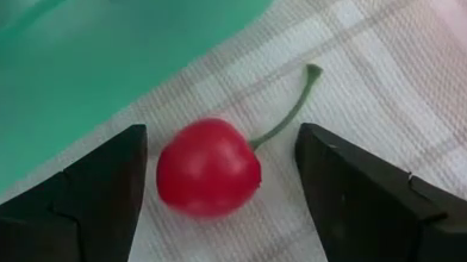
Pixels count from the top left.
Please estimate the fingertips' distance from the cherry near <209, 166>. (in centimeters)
1.9
